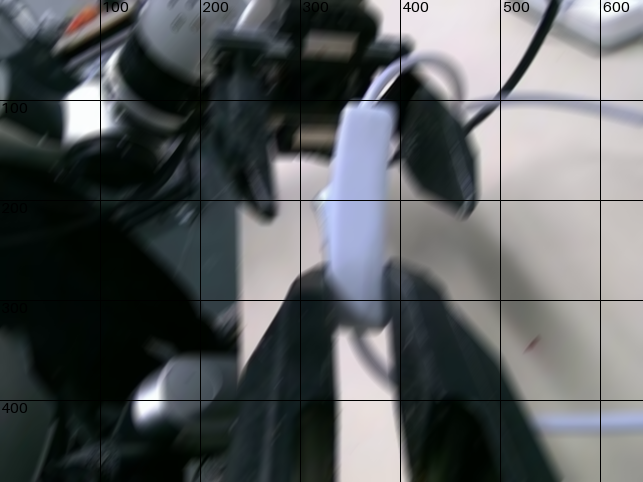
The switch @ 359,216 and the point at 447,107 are 6.2cm apart.
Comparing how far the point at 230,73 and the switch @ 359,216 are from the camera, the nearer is the switch @ 359,216.
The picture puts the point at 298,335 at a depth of 6.8cm.
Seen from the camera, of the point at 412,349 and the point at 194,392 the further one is the point at 194,392.
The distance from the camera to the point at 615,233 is 20.9cm.
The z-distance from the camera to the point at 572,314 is 18.8cm.
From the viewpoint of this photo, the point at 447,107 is 13.2cm away.
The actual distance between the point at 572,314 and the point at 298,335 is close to 17.5cm.
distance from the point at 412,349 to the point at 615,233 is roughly 20.1cm
